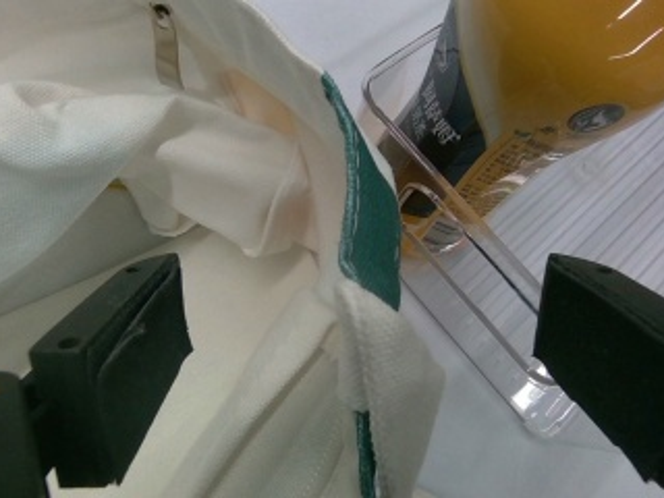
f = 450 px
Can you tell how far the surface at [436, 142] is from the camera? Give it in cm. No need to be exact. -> It's roughly 14 cm from the lens.
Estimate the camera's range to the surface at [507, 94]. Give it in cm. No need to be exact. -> Roughly 11 cm from the viewpoint.
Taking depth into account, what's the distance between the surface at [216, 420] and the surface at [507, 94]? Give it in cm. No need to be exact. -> About 15 cm.
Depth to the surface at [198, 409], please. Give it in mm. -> 173 mm from the camera.
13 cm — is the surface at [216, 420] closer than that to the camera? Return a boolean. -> False
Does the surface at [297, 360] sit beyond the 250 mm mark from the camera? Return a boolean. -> False
